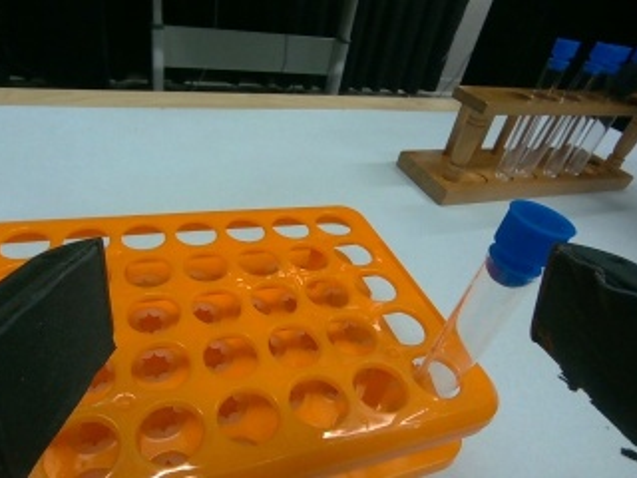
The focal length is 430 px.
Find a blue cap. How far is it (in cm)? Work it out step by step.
Pixel: (534, 228)
Endpoints: (509, 285), (547, 208)
Apparent size = √((547 - 509)² + (285 - 208)²) = 86 px
Real size ≈ 2.2 cm
Depth = focal length · real size / apparent size = 430 · 2.2 / 86 = 11.0 cm
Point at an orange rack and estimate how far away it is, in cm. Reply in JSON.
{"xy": [279, 323], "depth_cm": 15.7}
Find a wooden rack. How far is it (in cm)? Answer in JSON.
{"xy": [452, 172], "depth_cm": 34.7}
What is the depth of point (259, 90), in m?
2.296
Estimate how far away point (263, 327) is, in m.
0.155
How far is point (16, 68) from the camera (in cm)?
177.2
